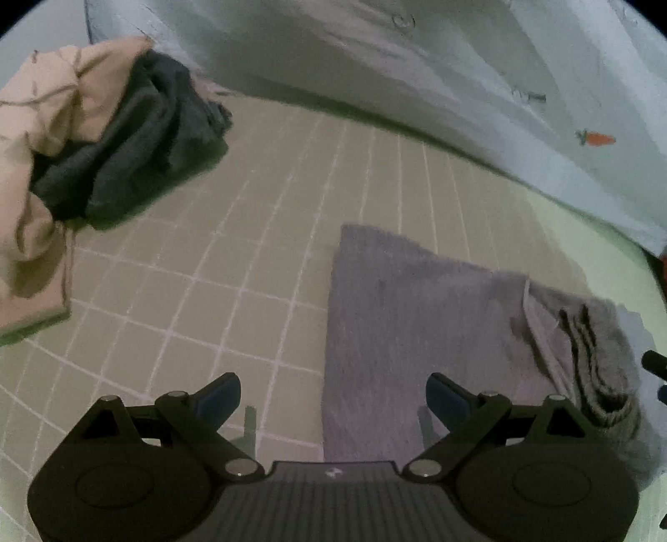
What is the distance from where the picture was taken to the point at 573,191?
0.382 m

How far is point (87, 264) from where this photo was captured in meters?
0.189

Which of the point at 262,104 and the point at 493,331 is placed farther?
the point at 262,104

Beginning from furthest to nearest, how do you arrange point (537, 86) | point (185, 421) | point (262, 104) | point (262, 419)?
point (262, 104), point (537, 86), point (262, 419), point (185, 421)

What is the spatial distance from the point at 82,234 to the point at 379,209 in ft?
0.892

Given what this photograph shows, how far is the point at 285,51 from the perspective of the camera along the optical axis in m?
0.298

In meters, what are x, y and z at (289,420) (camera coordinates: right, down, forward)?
(-0.024, 0.066, 0.167)

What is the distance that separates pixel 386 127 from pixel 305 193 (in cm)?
20.9

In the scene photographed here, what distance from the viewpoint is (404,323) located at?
215 millimetres

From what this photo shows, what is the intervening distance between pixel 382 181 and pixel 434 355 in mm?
191

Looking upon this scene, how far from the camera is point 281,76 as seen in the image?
13.22 inches

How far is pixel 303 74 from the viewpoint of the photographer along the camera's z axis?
0.327 m

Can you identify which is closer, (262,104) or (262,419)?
(262,419)

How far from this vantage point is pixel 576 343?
0.786 ft

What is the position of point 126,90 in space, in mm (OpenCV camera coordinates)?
(-178, -184, 177)

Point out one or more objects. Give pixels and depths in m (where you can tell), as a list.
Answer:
- grey towel (413, 329): 0.213 m
- dark grey cloth (138, 137): 0.196 m
- green grid mat (234, 233): 0.229 m
- beige cloth (46, 137)

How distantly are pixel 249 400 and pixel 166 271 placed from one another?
11.1 cm

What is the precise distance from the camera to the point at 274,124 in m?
0.331
